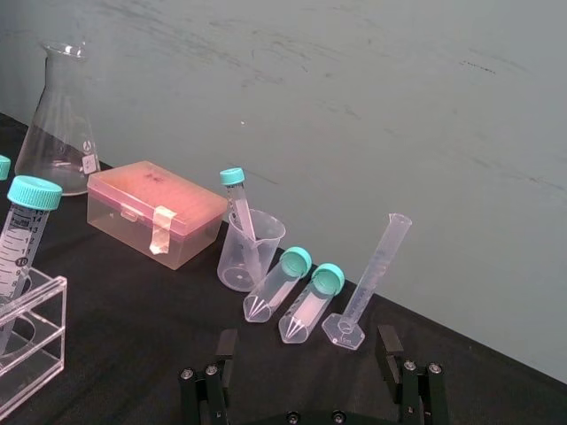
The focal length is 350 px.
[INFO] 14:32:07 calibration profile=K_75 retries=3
quick q: point column 165, row 210 under 0.47 metres from the cam? Write 1 for yes and 0 for no.
1
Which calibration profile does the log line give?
Profile K_75
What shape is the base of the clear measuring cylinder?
The base of the measuring cylinder is hexagonal.
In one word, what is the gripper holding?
Nothing
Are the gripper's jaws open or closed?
The gripper's jaws are open.
